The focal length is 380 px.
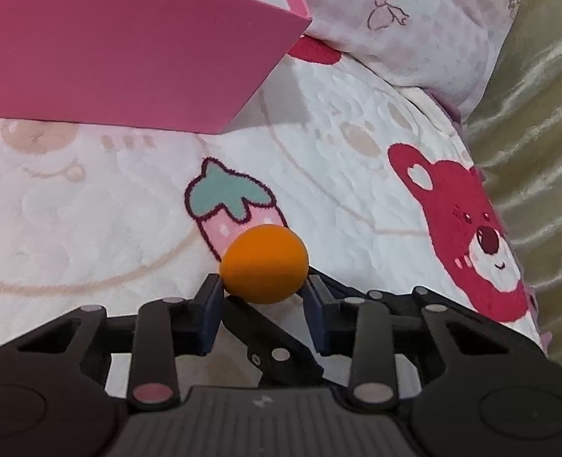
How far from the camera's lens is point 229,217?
0.22 metres

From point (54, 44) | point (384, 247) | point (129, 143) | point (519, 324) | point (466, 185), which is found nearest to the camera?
point (54, 44)

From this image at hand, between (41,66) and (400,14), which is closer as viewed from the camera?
(41,66)

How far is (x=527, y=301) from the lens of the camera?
38.2cm

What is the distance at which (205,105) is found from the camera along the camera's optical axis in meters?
0.22

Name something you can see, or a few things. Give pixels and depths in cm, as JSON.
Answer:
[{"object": "pink box", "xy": [65, 47], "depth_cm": 13.9}, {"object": "blanket", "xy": [65, 208], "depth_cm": 17.2}]

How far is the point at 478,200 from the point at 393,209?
169 millimetres

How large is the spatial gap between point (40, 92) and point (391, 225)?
27.1cm

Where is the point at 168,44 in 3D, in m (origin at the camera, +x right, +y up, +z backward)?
(-0.054, 0.088, -0.160)

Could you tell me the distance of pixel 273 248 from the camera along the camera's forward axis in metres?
0.16

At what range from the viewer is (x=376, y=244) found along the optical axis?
28.5cm

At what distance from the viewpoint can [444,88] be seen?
444mm

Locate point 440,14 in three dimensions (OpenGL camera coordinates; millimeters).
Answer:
(199, 254, -374)

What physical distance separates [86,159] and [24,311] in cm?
9.2

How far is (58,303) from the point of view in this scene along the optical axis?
0.15 metres

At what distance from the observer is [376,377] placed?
0.07 metres

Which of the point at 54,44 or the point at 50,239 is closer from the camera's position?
the point at 54,44

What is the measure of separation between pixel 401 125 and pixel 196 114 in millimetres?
260
